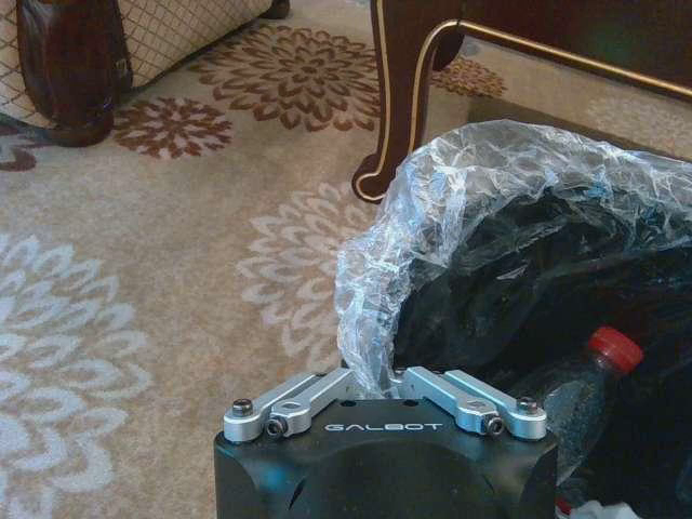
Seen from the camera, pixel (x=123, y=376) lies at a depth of 48.3cm.
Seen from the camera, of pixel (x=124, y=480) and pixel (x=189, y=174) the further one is pixel (x=189, y=174).
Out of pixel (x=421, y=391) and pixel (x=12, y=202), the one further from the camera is pixel (x=12, y=202).
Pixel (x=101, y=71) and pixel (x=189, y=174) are 21.0cm apart.
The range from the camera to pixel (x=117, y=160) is 73.6cm.
